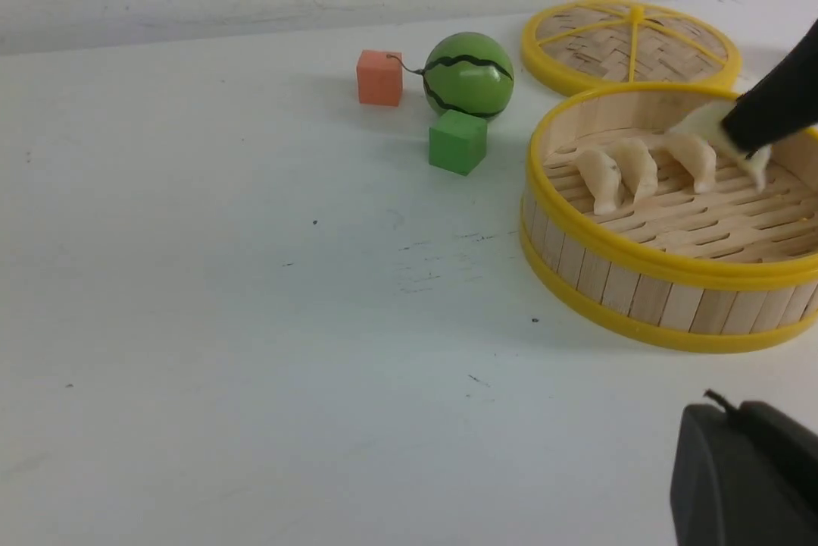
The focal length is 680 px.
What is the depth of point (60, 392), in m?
0.375
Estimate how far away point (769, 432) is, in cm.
10.3
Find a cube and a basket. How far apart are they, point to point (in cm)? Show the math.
Cube: at (460, 130), depth ~ 53.0 cm
Basket: at (702, 271), depth ~ 37.4 cm
Gap across the image ~ 17.4 cm
Depth gap = 53.0 - 37.4 = 15.6 cm
Distance = sqrt(gap across the image**2 + depth gap**2) = sqrt(17.4**2 + 15.6**2) = 23.4 cm
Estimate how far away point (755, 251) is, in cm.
44.3
